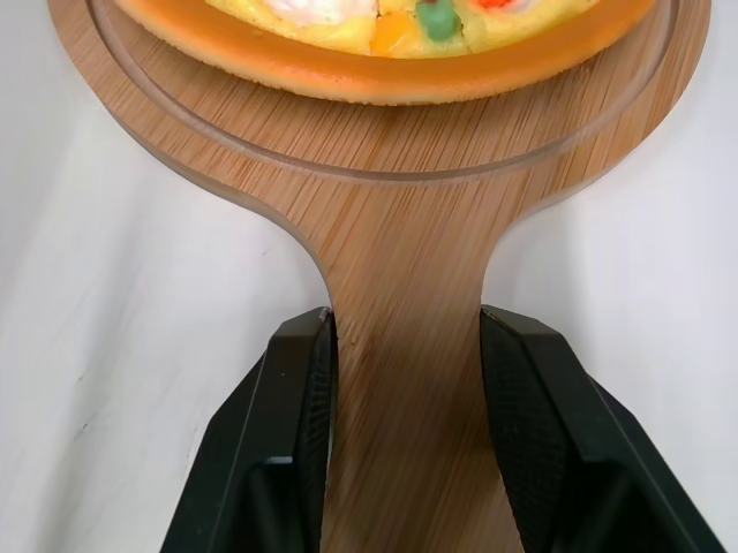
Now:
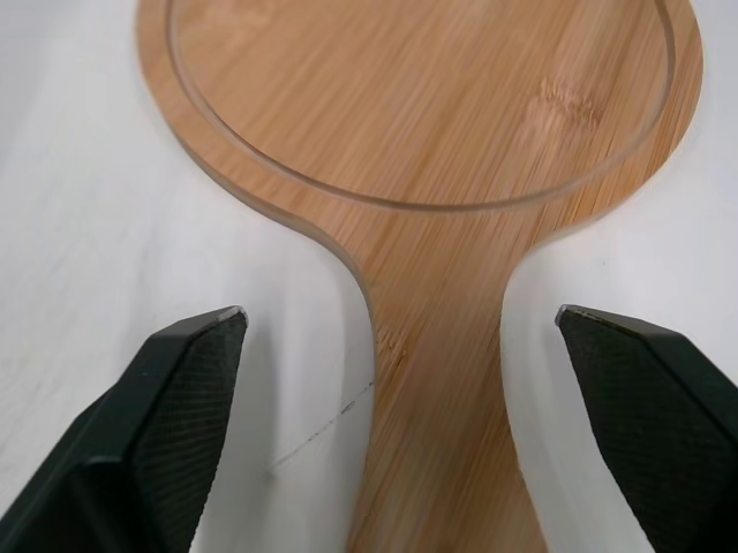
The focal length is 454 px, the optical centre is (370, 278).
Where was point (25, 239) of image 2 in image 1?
[26, 386]
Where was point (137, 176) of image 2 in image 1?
[172, 301]
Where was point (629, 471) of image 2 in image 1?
on the gripper
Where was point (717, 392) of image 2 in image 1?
on the gripper
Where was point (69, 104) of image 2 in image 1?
[87, 187]
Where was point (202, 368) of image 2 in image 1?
on the gripper
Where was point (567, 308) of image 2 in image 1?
on the gripper
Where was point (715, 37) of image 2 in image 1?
out of view
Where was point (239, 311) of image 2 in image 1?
on the gripper
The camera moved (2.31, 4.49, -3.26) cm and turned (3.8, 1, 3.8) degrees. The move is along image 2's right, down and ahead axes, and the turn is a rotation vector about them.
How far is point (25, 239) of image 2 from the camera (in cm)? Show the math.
In image 1: (26, 386)
Lens distortion: small
Corrected for the turn = (26, 386) rotated by (-3.8, -1, -3.8) degrees = (15, 444)
Disparity in y = 444 - 239 = 205 px
Pixels from centre = 444 - 278 = 166 px
Depth = (focal length · move down - pixels from centre · move ahead) / disparity = (454 · 4.49 - 166 · (-3.26)) / 205 = (2038.46 - (-541.16)) / 205 = 2579.62 / 205 = 12.6 cm
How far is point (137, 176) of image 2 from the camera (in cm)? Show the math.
In image 1: (172, 301)
Lens distortion: small
Corrected for the turn = (172, 301) rotated by (-3.8, -1, -3.8) degrees = (164, 345)
Disparity in y = 345 - 176 = 169 px
Pixels from centre = 345 - 278 = 67 px
Depth = (focal length · move down - pixels from centre · move ahead) / disparity = (454 · 4.49 - 67 · (-3.26)) / 169 = (2038.46 - (-218.42)) / 169 = 2256.88 / 169 = 13.4 cm
